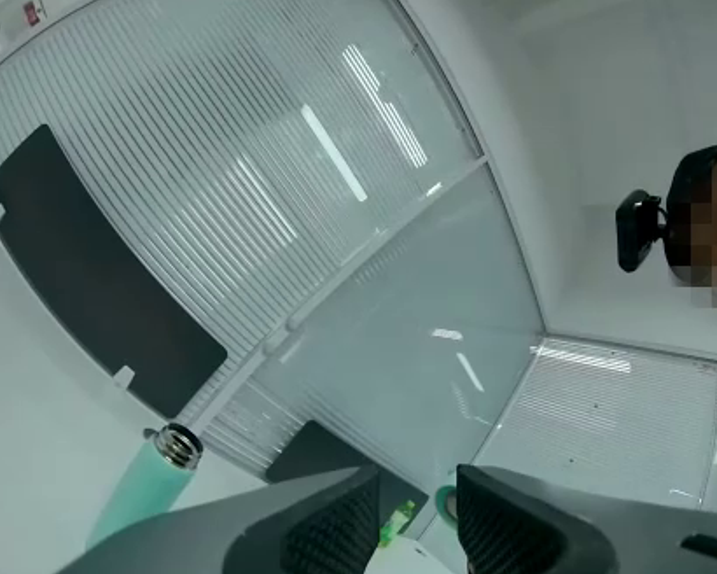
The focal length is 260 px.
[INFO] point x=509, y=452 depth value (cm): 111.6
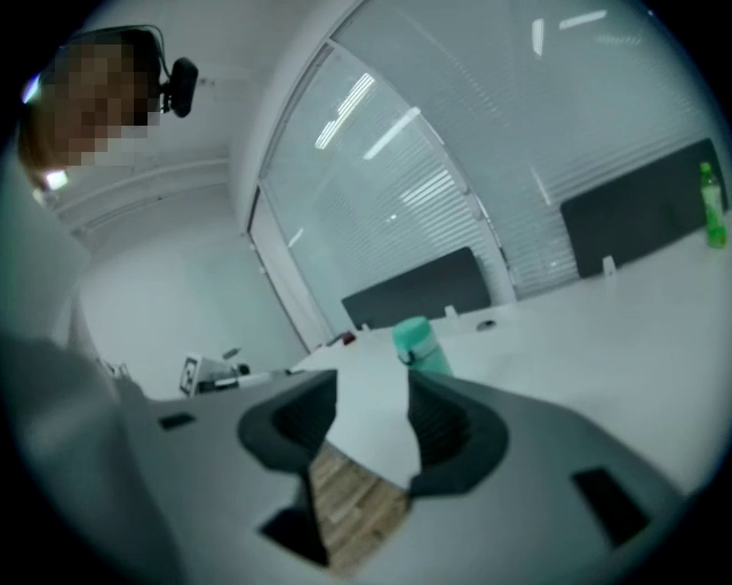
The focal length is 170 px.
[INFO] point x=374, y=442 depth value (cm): 29.4
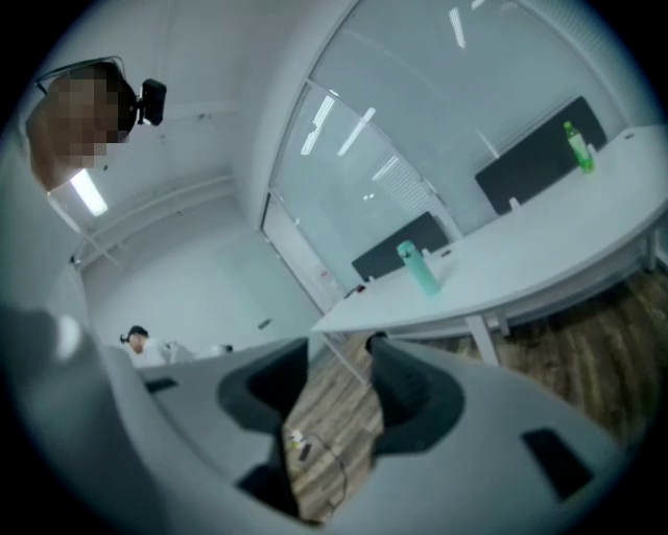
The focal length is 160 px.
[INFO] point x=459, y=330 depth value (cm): 104.2
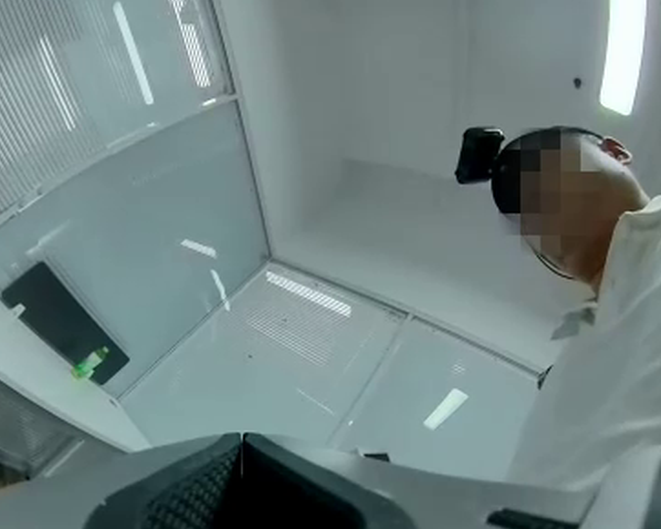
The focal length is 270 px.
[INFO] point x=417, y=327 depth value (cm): 185.0
